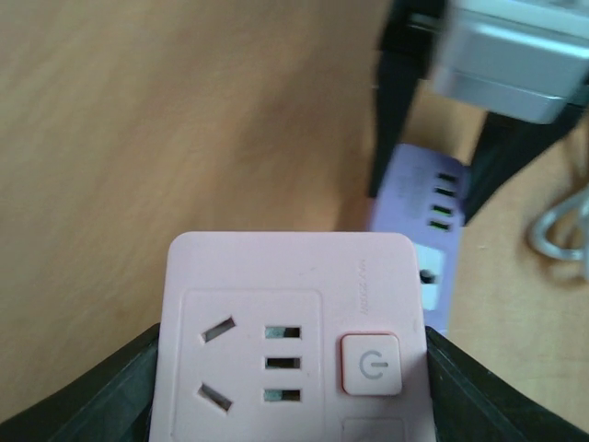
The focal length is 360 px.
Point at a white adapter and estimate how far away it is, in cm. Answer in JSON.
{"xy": [293, 331], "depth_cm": 7.9}
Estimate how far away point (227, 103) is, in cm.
26.3
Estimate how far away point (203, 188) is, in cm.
23.9
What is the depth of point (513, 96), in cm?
11.5
